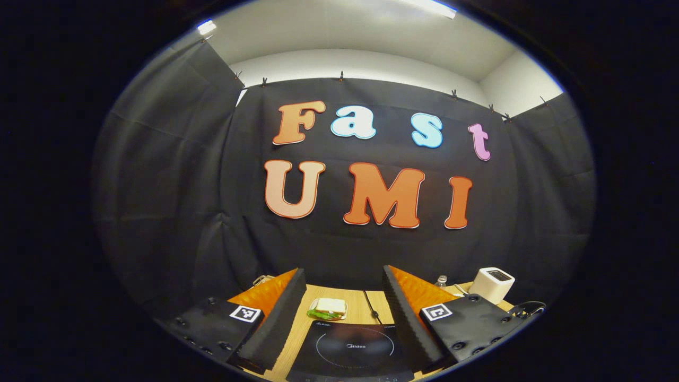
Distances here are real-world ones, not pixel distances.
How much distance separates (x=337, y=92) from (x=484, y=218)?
1122 mm

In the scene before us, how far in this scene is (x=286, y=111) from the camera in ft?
2.650

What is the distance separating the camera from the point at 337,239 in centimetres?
73.6

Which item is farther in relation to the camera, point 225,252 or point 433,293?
point 225,252

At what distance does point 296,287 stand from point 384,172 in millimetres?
679

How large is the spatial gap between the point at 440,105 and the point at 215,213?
1380 mm

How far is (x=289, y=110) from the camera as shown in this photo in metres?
0.807

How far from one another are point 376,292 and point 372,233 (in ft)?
1.107

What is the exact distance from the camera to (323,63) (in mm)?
1287

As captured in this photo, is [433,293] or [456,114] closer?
[433,293]

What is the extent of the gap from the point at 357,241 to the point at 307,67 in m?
1.906

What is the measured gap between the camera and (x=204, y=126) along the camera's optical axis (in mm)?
581

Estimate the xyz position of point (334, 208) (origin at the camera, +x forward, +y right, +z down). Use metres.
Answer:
(0.741, -0.021, 0.088)

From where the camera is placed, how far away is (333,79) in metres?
0.812

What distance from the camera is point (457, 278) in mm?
639

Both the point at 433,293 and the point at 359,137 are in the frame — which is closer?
the point at 433,293

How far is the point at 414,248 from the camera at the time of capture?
691mm

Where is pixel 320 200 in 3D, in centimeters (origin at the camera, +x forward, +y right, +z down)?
(74.9, -8.5, 4.8)

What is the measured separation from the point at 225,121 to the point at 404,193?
3.487ft

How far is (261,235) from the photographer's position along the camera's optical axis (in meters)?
0.783

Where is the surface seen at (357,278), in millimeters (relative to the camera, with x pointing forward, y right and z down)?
(720, 85, 478)
